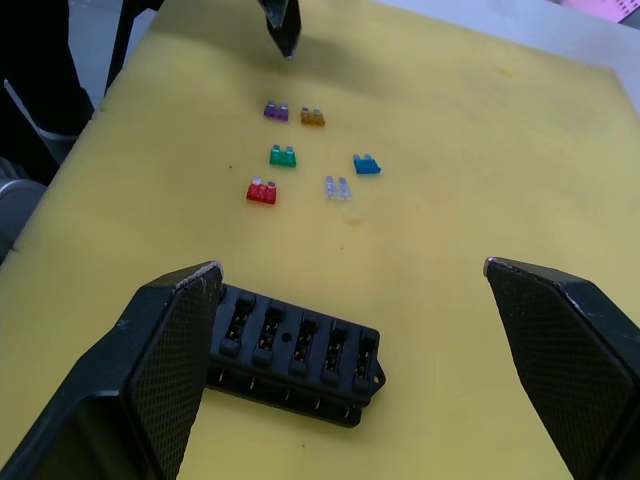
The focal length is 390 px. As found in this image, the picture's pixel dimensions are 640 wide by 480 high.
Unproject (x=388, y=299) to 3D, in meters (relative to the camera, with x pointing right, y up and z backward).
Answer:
(0.038, -0.036, -0.228)

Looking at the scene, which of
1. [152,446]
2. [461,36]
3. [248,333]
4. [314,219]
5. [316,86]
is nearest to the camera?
[152,446]

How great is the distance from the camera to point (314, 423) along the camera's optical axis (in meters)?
0.187

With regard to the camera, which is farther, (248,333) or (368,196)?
(368,196)

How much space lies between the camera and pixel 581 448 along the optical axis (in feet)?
0.224

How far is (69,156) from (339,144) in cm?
17.5

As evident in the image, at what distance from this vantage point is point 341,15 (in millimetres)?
377

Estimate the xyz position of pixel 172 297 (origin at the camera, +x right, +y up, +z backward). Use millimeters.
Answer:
(-28, -11, -73)

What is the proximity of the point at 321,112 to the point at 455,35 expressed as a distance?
207 millimetres

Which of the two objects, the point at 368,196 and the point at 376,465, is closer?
the point at 376,465

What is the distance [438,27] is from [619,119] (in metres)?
0.205

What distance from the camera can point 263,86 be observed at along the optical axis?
30.3 centimetres

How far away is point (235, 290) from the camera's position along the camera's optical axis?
0.614ft

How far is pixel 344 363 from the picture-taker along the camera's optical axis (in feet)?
0.586

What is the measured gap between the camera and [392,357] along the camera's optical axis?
0.210m

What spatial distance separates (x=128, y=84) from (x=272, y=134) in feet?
0.349

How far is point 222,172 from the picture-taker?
251mm

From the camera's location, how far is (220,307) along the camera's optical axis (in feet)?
0.592

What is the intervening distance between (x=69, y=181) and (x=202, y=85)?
0.390 feet

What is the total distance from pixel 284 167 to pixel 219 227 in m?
0.065

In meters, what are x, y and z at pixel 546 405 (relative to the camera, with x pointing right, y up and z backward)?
(0.045, -0.034, -0.079)

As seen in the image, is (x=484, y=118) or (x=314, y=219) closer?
(x=314, y=219)

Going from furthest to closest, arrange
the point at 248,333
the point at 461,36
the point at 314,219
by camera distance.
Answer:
the point at 461,36 > the point at 314,219 > the point at 248,333
